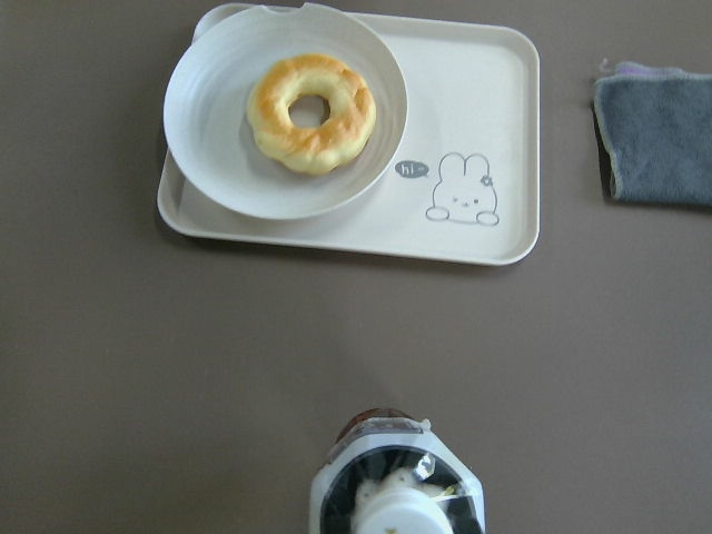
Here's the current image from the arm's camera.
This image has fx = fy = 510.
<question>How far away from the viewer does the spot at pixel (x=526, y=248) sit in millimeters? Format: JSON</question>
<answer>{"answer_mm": 407}</answer>
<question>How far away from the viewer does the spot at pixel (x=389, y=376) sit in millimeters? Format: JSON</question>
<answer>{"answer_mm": 388}</answer>
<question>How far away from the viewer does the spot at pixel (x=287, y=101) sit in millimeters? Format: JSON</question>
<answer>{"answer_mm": 424}</answer>
